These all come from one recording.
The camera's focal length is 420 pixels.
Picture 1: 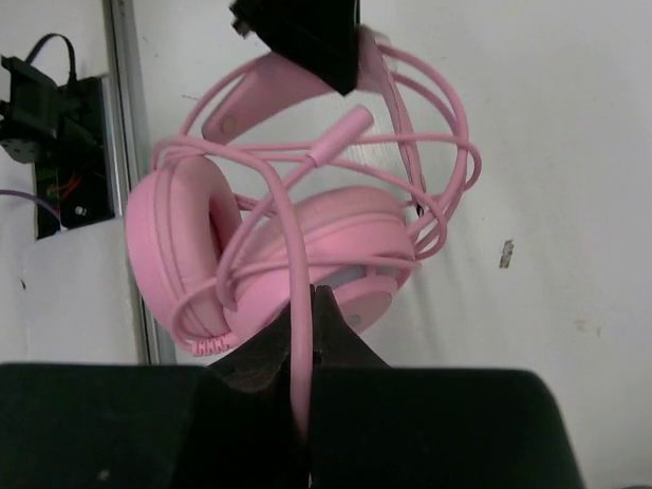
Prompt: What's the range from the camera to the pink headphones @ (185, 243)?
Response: around 0.197 metres

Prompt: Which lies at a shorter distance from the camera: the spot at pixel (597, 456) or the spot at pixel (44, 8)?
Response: the spot at pixel (597, 456)

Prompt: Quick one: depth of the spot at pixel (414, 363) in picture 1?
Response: around 0.435 metres

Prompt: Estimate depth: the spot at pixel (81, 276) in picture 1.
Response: around 0.516 metres

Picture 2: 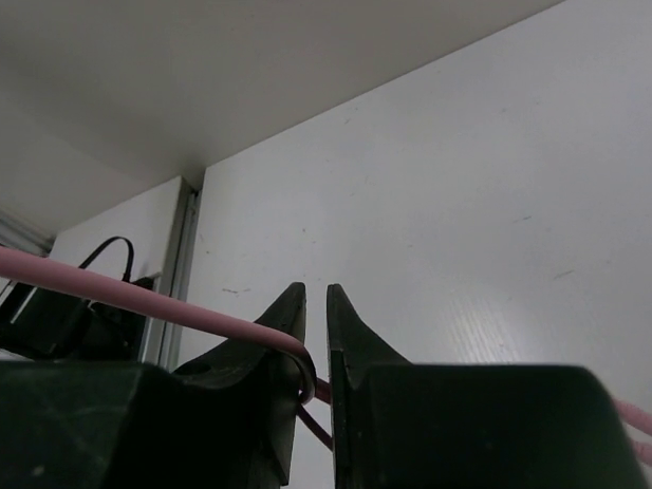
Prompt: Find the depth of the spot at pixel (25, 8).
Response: around 0.462 metres

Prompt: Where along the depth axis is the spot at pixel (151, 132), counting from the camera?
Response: around 0.600 metres

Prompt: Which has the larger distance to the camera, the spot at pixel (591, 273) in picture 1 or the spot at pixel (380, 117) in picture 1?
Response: the spot at pixel (380, 117) in picture 1

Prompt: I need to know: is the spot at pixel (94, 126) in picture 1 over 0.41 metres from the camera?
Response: yes

